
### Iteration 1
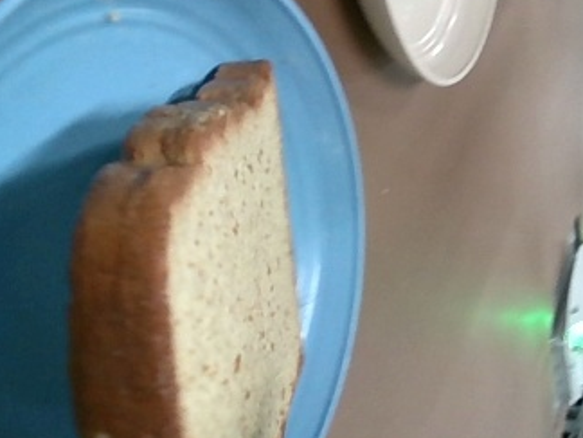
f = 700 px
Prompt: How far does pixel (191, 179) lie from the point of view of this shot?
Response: 0.115m


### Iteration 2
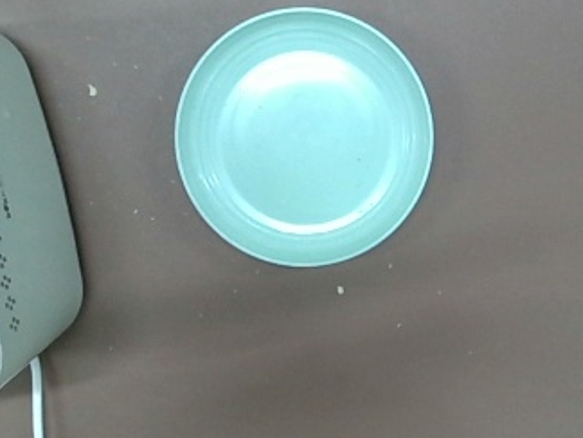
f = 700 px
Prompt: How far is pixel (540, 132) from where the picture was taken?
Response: 0.556m

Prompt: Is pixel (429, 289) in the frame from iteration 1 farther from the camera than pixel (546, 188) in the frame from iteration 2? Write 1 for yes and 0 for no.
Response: 0

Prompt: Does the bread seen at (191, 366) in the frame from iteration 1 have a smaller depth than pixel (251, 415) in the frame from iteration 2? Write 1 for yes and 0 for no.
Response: 1


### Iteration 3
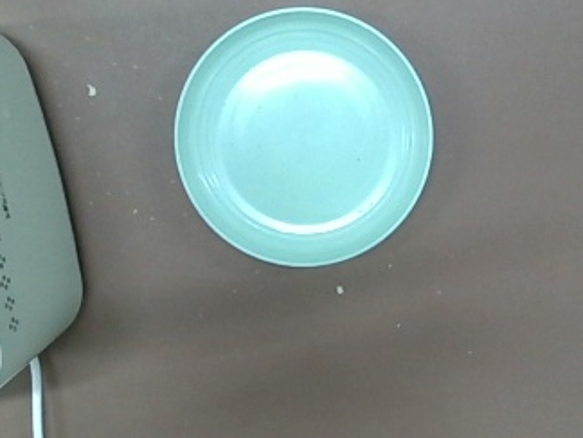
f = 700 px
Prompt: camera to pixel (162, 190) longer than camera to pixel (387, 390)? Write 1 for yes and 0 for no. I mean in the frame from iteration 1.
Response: 0


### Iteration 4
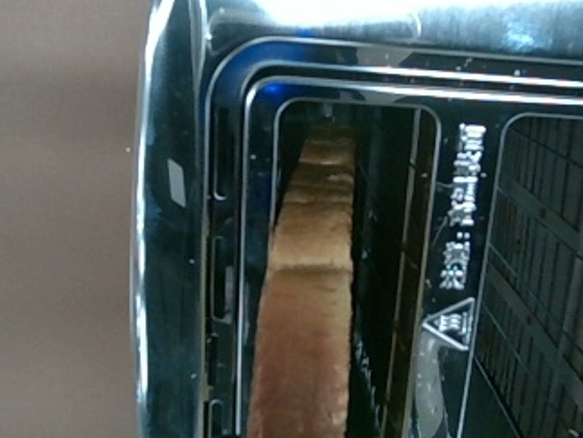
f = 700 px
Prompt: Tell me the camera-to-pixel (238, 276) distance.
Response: 0.170m


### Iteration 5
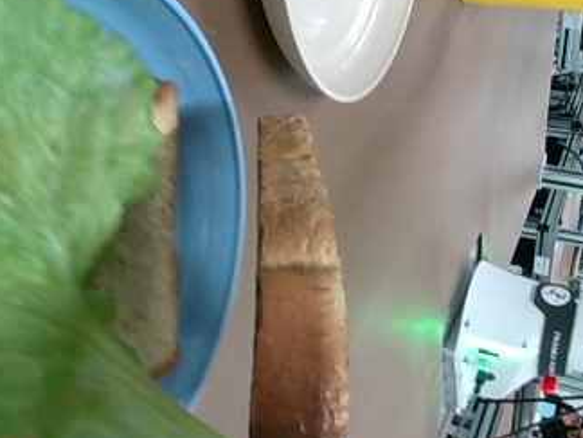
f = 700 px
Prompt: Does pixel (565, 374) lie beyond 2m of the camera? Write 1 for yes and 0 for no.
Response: 0

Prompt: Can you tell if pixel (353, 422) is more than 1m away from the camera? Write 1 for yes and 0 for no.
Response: 0


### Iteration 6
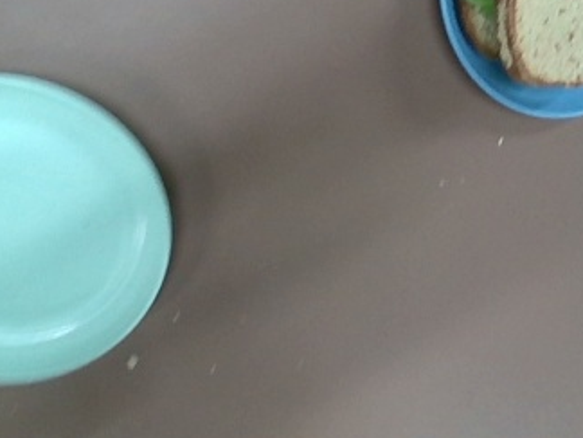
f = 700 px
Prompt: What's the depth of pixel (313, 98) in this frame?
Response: 0.472m

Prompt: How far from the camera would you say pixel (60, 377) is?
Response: 0.499m

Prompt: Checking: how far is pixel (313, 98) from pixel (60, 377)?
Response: 0.263m

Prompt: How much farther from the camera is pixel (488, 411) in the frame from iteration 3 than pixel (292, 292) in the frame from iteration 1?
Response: 0.379m

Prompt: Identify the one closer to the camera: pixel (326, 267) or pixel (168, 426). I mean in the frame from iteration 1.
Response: pixel (168, 426)

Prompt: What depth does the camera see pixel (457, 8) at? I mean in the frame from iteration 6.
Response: 0.463m

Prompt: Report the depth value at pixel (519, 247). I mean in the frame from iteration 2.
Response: 0.571m

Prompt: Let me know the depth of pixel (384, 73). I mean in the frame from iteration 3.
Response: 0.537m

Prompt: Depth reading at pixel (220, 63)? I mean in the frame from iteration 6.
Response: 0.453m

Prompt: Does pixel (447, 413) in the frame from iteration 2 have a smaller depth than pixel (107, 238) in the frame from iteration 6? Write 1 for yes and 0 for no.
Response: 0

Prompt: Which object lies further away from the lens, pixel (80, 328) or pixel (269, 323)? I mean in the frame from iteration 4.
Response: pixel (80, 328)

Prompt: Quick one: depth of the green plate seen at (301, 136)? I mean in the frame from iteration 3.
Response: 0.555m

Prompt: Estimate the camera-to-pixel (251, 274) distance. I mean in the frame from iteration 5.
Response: 0.383m

